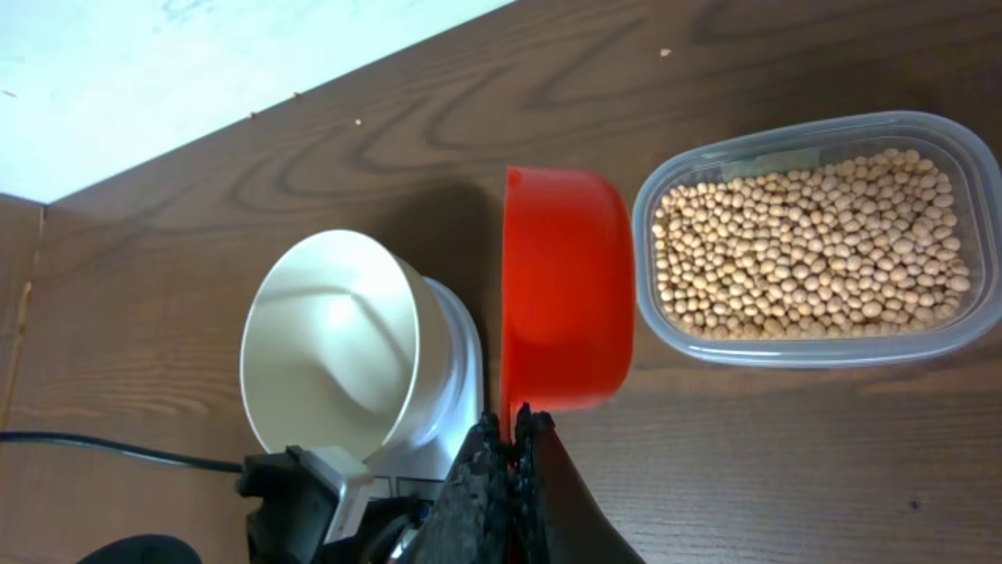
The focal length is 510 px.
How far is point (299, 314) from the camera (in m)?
0.41
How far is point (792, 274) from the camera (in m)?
0.26
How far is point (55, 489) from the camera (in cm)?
67.4
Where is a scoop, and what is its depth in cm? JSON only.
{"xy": [569, 243], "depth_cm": 9.6}
